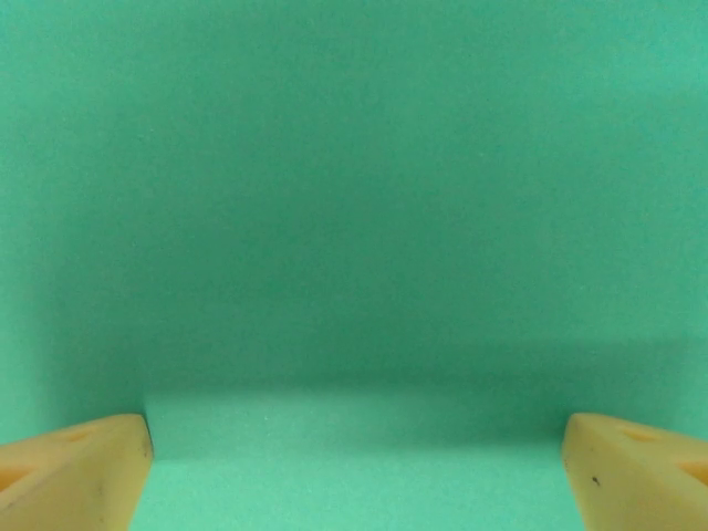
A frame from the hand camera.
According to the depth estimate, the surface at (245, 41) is 3 in from the camera.
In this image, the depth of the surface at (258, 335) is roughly 3 in.
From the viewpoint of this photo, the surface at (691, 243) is 3 in away.
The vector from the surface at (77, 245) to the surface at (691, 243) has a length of 5 in.
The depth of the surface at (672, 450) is 3 in.
